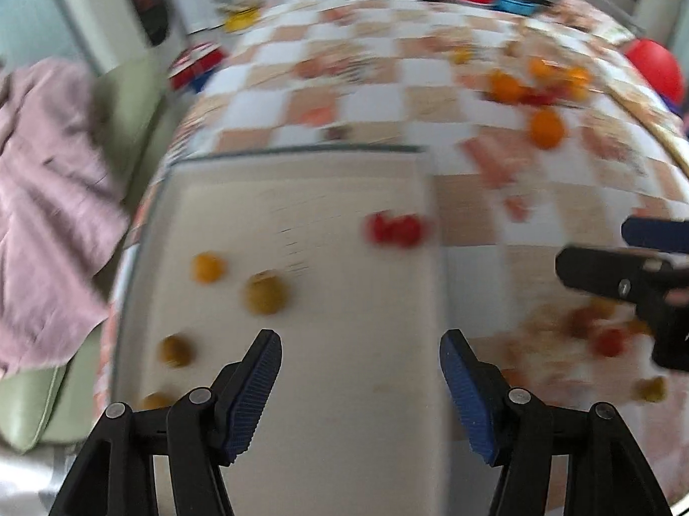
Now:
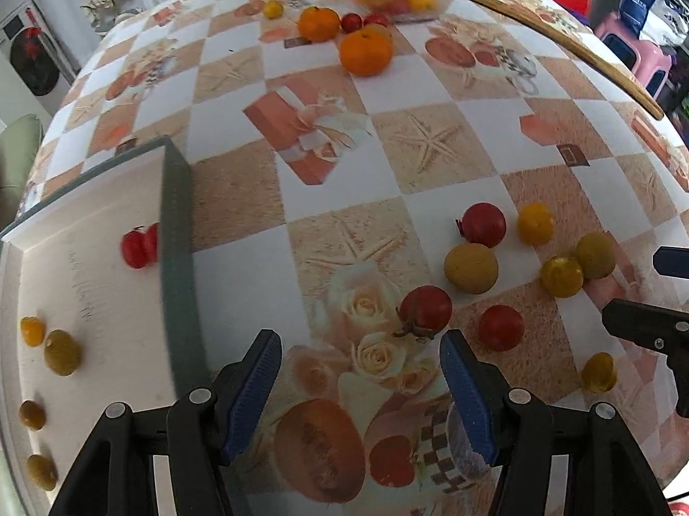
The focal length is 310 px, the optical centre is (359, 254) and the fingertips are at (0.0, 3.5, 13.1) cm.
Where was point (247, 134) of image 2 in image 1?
[464, 166]
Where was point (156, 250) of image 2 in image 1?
[419, 238]
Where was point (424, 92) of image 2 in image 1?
[580, 174]
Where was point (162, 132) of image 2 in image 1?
[377, 133]
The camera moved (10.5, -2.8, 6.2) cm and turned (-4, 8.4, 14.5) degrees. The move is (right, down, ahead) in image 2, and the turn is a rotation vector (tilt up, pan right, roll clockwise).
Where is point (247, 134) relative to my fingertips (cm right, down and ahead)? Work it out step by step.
Match in image 1: (464, 166)
Lens distortion: too large to triangulate
Depth by eye ≈ 18.5 cm
Right of the camera ≈ -7.5 cm
Down from the camera ≈ -8.0 cm
Offset = (right, down, depth) − fingertips = (-7.5, -8.0, 18.5) − (0.0, 3.5, 13.1) = (-7.5, -11.5, 5.4) cm
Is that point where the fingertips would close? no
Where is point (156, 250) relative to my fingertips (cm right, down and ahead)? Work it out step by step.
Match in image 1: (419, 238)
Lens distortion: too large to triangulate
Depth by eye ≈ 13.6 cm
Right of the camera ≈ -10.6 cm
Down from the camera ≈ -0.2 cm
Offset = (right, down, depth) − fingertips = (-10.6, -0.2, 13.6) − (0.0, 3.5, 13.1) = (-10.6, -3.7, 0.5) cm
Is that point where the fingertips would close? no
